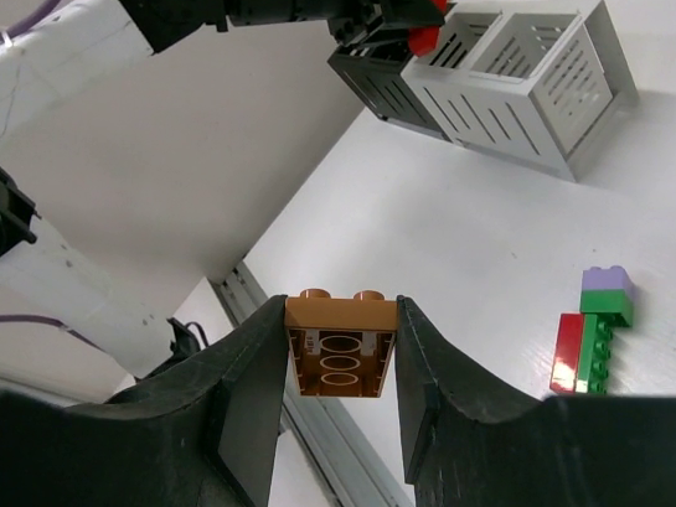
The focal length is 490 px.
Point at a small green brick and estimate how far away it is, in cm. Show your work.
Pixel: (613, 305)
Edge pixels: (581, 308), (633, 308)
Span in the image = 633 - 581 = 52 px
Real span: about 4.0 cm
Distance from the camera = focal length * real span / span in the image = 490 * 4.0 / 52 = 37.7 cm
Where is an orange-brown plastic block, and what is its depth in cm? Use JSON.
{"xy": [342, 339], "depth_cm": 15.2}
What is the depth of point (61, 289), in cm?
44.8
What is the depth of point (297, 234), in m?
0.767
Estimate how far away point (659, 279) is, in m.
0.390
